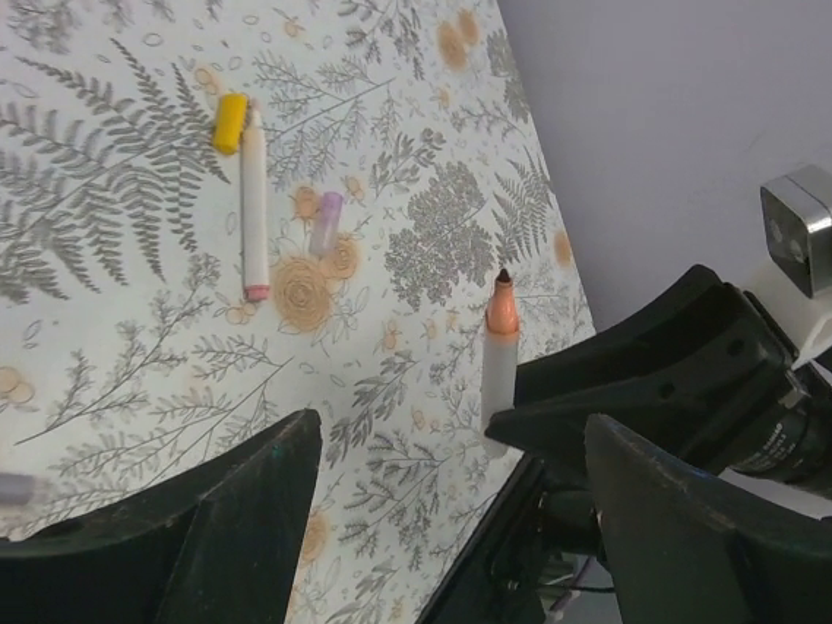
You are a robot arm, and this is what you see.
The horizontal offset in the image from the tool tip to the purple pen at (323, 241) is 0.08 m to the left.
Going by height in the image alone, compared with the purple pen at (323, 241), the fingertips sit lower.
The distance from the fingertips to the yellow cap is 0.24 m.
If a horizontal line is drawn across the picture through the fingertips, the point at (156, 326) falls above it.
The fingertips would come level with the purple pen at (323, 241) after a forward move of 0.19 m.
